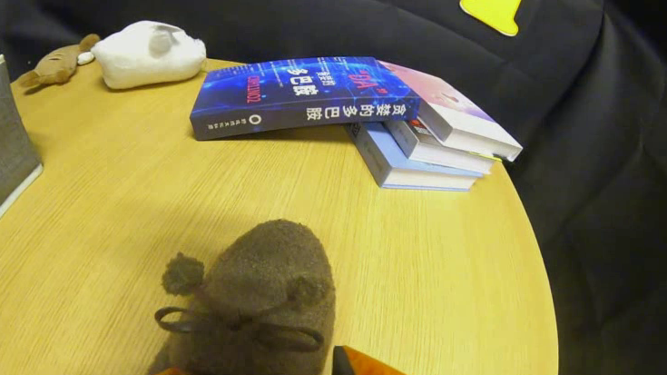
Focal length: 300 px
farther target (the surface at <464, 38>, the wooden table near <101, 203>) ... The surface at <464, 38>
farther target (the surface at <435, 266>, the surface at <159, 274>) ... The surface at <435, 266>
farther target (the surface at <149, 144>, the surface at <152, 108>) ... The surface at <152, 108>
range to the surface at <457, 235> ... 31.0cm
